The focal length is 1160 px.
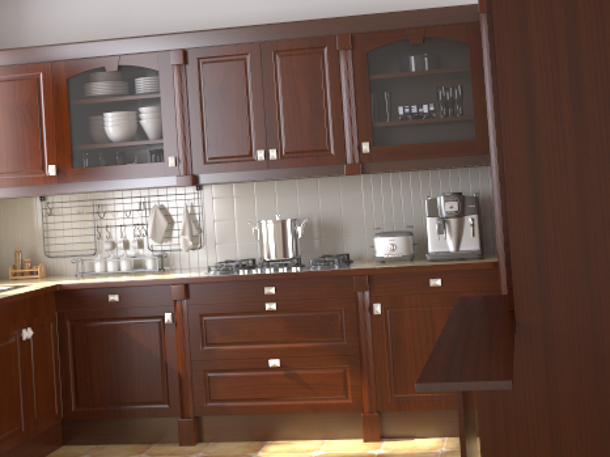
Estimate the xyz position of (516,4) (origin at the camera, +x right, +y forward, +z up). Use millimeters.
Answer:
(604, 3280, 640)

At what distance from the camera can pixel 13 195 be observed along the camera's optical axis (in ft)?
19.6

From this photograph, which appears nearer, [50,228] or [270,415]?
[270,415]

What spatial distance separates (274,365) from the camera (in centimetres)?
561

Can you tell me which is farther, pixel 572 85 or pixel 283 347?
pixel 283 347

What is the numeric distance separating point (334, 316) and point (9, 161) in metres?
1.88

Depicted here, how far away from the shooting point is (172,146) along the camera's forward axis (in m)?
5.79

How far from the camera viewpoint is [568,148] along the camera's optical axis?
327cm

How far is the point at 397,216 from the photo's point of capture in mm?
6067

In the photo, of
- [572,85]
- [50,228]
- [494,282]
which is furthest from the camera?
[50,228]

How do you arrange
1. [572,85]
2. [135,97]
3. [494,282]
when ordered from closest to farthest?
[572,85]
[494,282]
[135,97]

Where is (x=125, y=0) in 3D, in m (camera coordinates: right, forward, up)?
(-0.99, 6.28, 1.25)

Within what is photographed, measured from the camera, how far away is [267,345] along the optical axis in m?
5.64

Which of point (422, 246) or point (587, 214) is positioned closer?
point (587, 214)

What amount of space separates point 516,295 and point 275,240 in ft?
8.47

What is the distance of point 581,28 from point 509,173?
457 millimetres

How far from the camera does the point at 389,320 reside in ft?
18.1

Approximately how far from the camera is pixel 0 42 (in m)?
6.43

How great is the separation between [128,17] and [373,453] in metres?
2.70

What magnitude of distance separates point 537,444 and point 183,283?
265 centimetres

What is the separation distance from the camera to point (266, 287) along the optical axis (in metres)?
5.60

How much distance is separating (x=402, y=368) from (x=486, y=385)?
313 centimetres

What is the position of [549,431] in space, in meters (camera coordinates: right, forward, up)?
(0.69, 3.33, -0.57)
